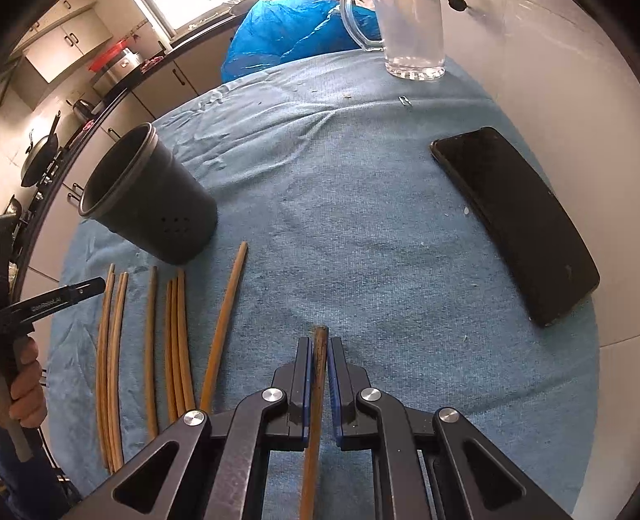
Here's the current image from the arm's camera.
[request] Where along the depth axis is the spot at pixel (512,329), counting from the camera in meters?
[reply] around 0.116 metres
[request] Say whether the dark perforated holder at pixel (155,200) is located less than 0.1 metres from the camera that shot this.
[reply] nope
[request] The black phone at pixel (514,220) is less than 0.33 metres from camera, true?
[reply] yep
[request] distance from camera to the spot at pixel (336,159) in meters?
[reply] around 0.201 metres
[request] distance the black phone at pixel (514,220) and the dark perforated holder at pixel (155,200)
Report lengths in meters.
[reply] around 0.242 metres
